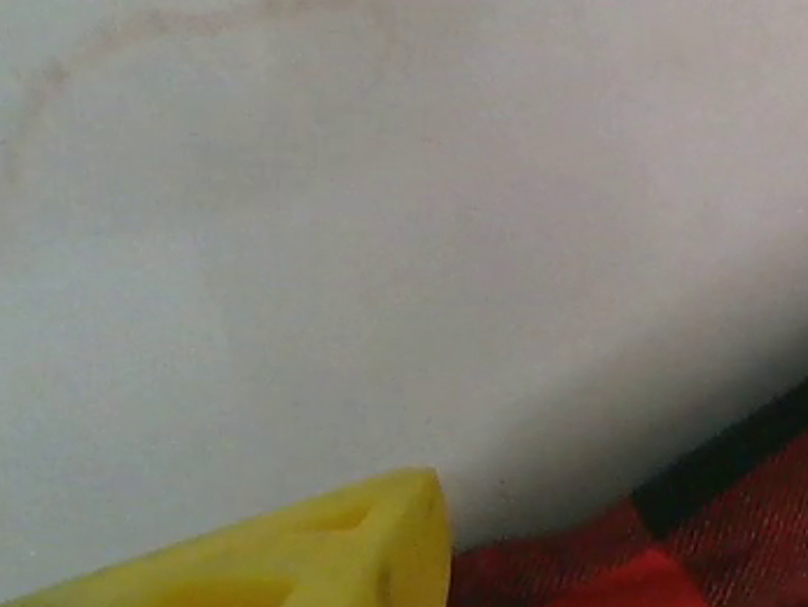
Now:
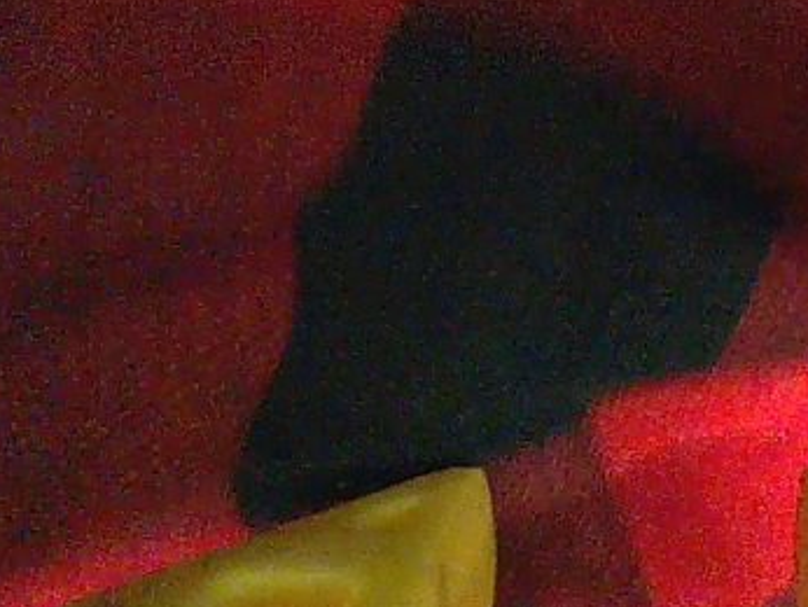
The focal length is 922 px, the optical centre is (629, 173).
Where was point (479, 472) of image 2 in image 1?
on the gripper
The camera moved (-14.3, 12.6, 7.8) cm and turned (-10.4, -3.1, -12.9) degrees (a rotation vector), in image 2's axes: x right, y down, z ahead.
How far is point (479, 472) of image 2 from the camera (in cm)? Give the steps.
Match in image 1: it moves with the camera, so can't triangulate
Depth ≈ 9.0 cm
